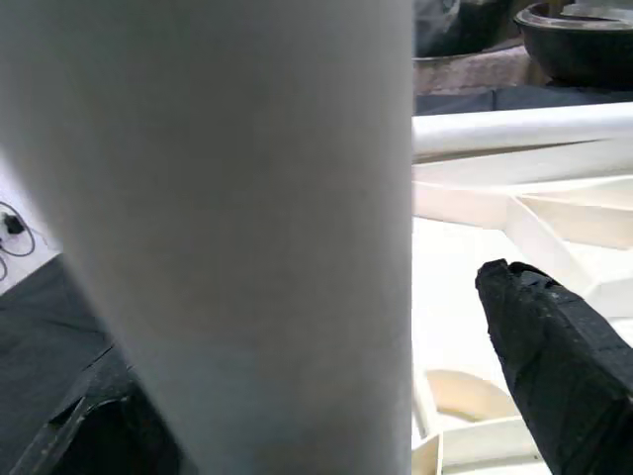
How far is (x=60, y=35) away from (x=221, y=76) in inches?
0.66

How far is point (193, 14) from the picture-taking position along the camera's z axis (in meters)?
0.04

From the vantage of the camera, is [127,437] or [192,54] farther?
[127,437]

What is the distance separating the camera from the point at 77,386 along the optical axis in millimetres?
65

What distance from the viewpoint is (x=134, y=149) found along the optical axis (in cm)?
4.6

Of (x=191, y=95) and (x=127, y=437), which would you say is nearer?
(x=191, y=95)

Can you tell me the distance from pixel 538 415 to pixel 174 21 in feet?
0.28

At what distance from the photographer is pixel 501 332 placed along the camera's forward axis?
8.8cm

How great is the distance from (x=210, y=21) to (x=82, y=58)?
1.4 centimetres

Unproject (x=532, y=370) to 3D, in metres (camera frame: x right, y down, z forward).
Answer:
(0.042, 0.026, 0.076)

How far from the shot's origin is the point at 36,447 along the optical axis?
0.193 feet

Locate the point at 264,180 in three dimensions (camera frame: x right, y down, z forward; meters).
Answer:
(-0.006, -0.006, 0.046)

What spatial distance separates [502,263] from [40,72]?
3.76 inches

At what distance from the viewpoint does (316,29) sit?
0.135ft

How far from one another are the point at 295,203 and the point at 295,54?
0.02 meters

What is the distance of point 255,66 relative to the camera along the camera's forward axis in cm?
4.3

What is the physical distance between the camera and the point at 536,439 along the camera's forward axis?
75mm

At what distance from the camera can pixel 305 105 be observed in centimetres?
4.3

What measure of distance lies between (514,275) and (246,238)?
0.07 metres

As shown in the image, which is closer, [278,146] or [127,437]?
[278,146]

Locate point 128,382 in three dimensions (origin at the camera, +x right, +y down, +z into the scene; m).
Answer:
(-0.030, 0.024, 0.065)
